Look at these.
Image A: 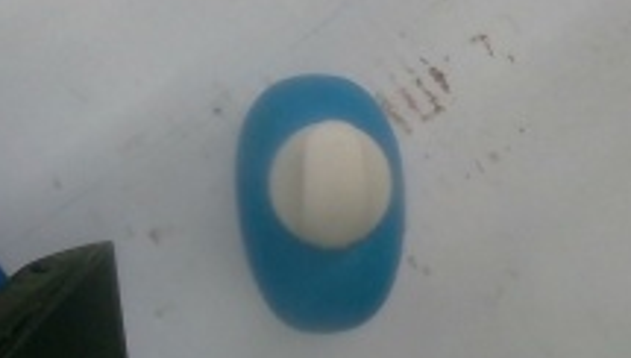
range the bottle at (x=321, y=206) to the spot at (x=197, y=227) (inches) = 7.9
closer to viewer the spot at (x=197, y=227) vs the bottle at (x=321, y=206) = bottle at (x=321, y=206)
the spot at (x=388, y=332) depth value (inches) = 14.1
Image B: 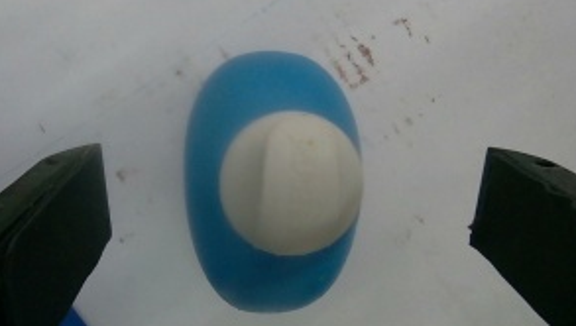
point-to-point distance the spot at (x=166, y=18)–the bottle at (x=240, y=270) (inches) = 8.1
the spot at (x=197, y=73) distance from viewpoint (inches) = 10.7
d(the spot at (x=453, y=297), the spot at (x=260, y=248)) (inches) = 10.4
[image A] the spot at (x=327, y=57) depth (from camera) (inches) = 14.2
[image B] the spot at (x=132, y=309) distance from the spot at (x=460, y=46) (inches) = 11.2
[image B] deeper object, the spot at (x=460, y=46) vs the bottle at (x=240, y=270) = spot at (x=460, y=46)
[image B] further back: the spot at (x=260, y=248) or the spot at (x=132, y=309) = spot at (x=132, y=309)
